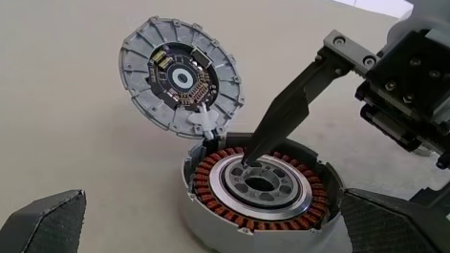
Range to the lid? In inches, please. No need to be exact. Number only.
10
Do you know how wide the lid is? In inches, please. No need to be exact. Number only.
3
